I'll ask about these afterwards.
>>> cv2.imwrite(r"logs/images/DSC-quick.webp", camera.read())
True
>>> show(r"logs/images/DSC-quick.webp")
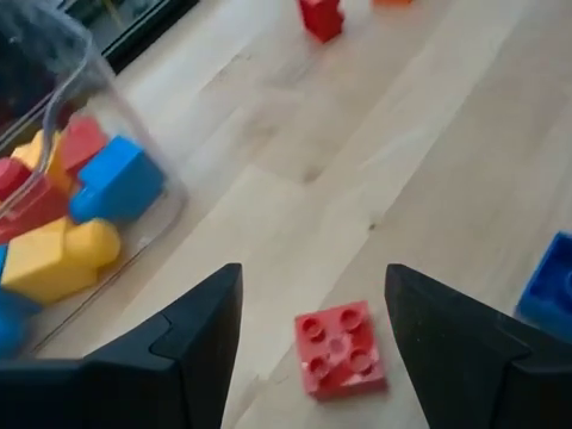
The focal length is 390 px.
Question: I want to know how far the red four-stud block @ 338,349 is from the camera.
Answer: 6.1 inches

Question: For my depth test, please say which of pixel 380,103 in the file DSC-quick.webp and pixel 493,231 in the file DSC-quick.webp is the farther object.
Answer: pixel 380,103 in the file DSC-quick.webp

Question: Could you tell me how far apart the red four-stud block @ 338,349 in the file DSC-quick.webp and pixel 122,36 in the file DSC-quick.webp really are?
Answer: 14.3 inches

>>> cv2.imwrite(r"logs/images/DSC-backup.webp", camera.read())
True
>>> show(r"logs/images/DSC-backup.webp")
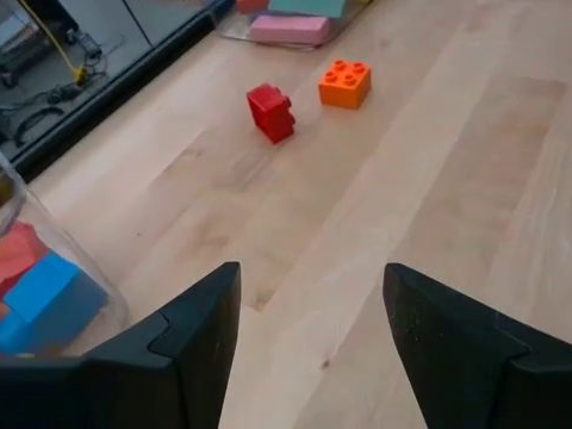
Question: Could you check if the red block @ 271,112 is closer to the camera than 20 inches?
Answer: yes

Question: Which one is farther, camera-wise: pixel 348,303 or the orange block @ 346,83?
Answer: the orange block @ 346,83

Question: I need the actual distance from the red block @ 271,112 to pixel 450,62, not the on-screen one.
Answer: 6.2 inches

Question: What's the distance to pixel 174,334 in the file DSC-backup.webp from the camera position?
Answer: 2.6 inches

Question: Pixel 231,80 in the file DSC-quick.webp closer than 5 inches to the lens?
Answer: no

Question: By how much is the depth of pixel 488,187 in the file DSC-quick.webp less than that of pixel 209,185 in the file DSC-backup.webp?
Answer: 3.6 inches

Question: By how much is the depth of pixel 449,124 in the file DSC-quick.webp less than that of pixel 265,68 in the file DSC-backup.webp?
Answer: 5.8 inches

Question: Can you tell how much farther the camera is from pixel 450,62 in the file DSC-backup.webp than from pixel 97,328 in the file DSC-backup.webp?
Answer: 3.6 inches

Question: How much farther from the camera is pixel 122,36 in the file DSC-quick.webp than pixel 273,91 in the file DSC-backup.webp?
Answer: 3.2 inches

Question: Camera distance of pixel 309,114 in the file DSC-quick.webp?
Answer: 10.3 inches

